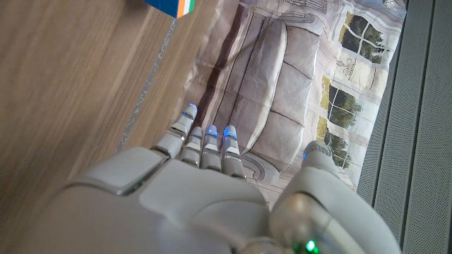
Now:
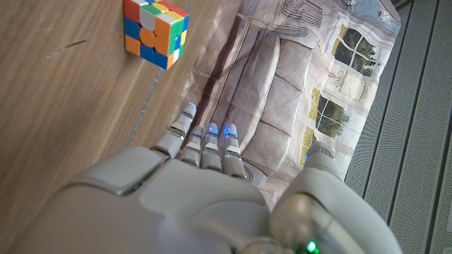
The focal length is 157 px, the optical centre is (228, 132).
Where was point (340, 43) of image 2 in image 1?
[346, 30]
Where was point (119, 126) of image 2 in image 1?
[118, 103]
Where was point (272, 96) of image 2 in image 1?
[281, 84]
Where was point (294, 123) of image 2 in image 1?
[306, 113]
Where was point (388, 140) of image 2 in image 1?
[396, 132]
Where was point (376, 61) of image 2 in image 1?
[385, 48]
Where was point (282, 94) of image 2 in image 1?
[291, 82]
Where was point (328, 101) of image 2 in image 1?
[337, 90]
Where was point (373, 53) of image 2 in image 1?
[381, 39]
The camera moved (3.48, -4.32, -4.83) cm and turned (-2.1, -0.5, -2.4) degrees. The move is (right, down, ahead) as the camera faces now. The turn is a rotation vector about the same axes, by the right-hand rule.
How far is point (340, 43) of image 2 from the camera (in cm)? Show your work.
Match in image 1: (346, 30)
Lens distortion: small, but non-square pixels can throw off triangulation
Depth ≈ 75.3 cm
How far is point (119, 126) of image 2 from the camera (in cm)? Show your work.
Match in image 1: (118, 103)
Lens distortion: small
Corrected for the turn = (118, 103) rotated by (2.1, 0.5, 2.4) degrees = (121, 93)
Parallax in y = 93 - 126 = -33 px
Pixels from centre = 93 - 132 = -39 px
Depth = (focal length × move down - pixels from centre × move ahead) / parallax = (157 × (-4.32) - (-39) × (-4.83)) / (-33) = (-678.24 - 188.37) / (-33) = -866.61 / (-33) = 26.3 cm
